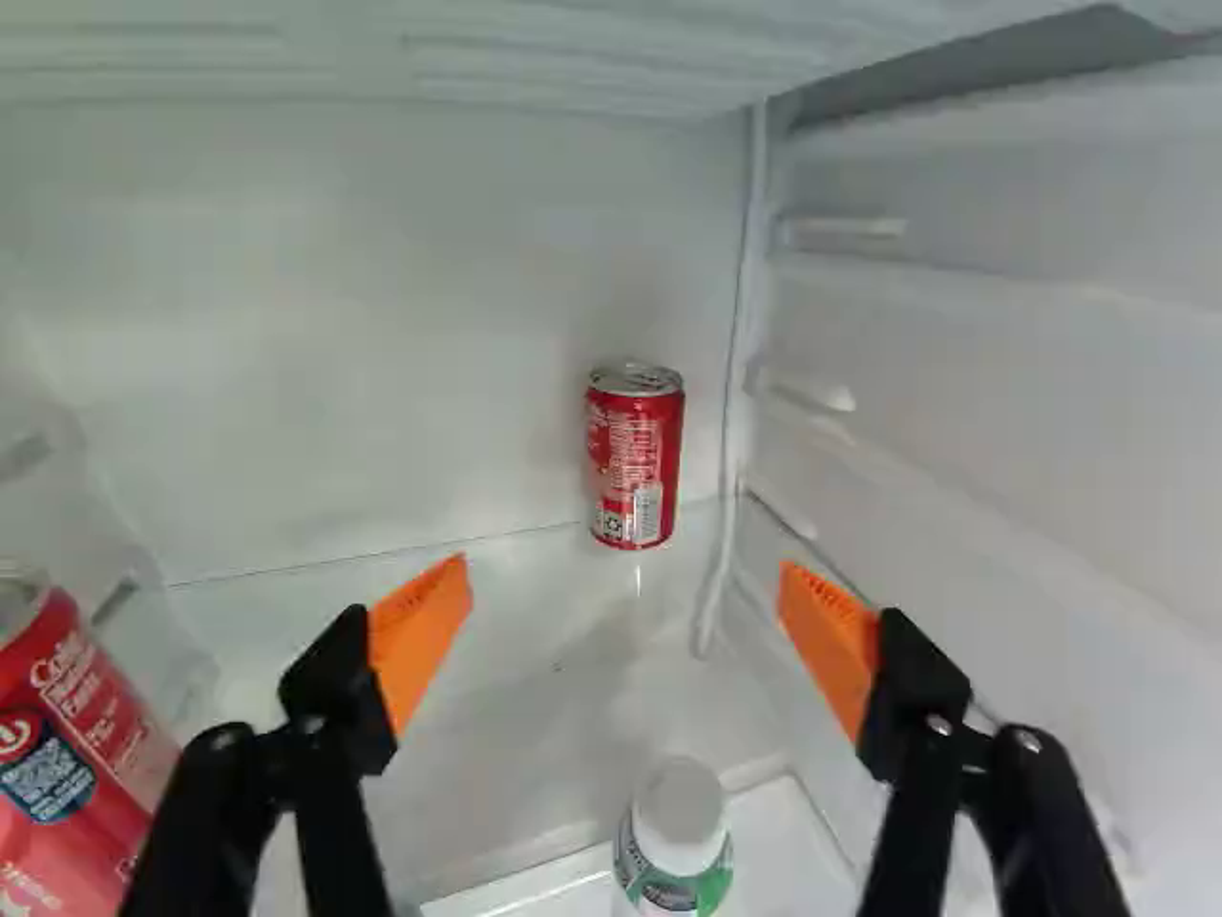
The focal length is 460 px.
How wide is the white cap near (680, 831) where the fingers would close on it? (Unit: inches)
About 1.5 inches across.

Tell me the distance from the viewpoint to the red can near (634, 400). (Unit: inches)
9.5 inches.

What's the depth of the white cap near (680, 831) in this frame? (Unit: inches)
7.3 inches or so.

